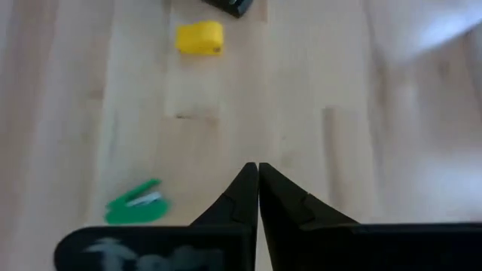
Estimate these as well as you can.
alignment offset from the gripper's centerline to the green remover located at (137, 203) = Left: 0.078 m and down: 0.044 m
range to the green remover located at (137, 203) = 0.163 m
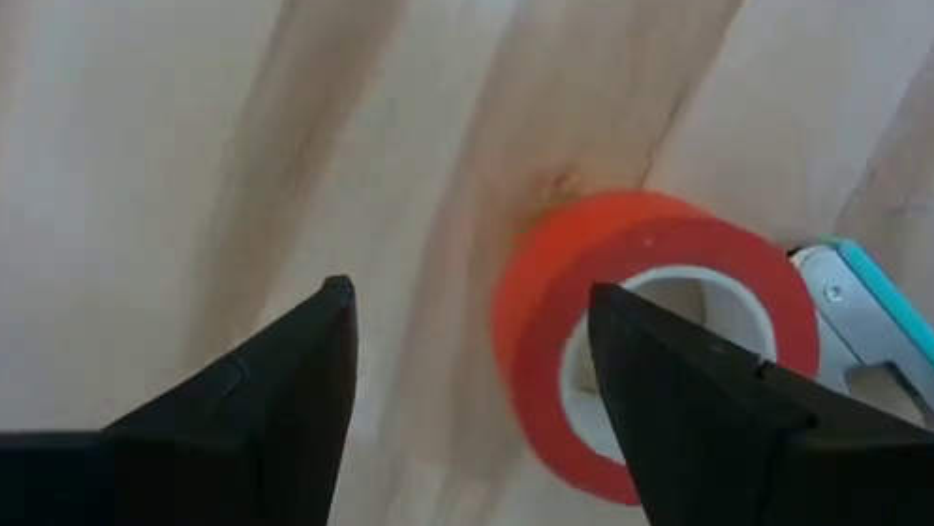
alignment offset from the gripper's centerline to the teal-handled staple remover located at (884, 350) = Right: 0.090 m and down: 0.020 m
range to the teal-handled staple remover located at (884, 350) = 0.131 m
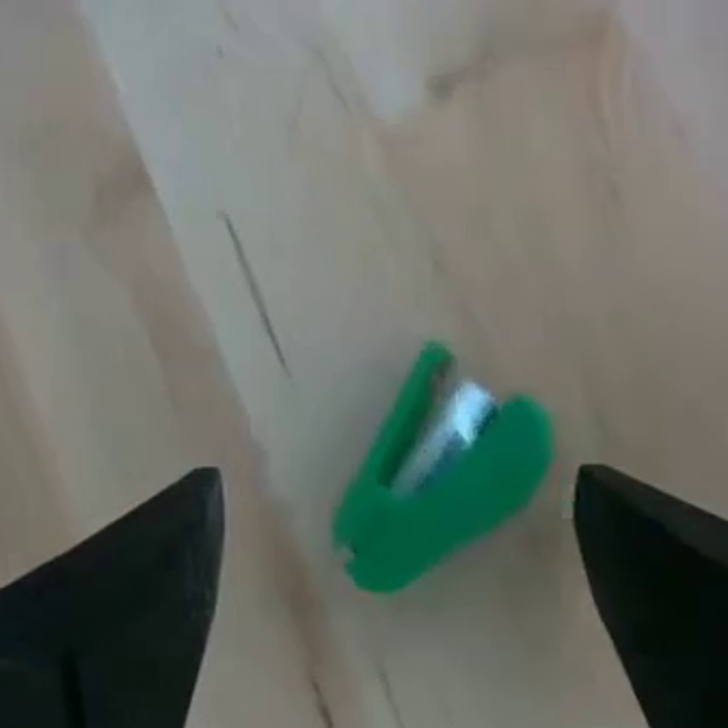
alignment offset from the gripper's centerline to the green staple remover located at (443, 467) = Right: 0.004 m and up: 0.005 m
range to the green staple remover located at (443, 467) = 0.112 m
